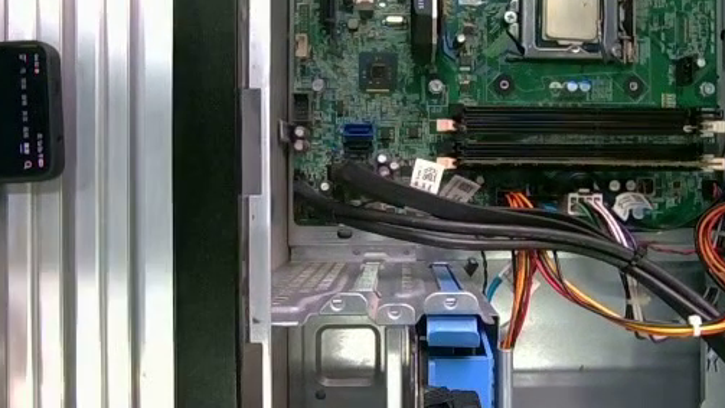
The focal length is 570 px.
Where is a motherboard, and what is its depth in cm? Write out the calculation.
Position in the image: (506, 32)
Endpoints: (293, 30), (717, 30)
Apparent size = 717 - 293 = 424 px
True size ≈ 24.3 cm
Distance from the camera = focal length · true size / apparent size = 570 · 24.3 / 424 = 32.7 cm
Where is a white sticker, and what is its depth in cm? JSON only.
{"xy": [428, 172], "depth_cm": 25.3}
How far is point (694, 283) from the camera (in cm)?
33.3
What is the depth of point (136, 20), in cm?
33.2
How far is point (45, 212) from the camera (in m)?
0.331
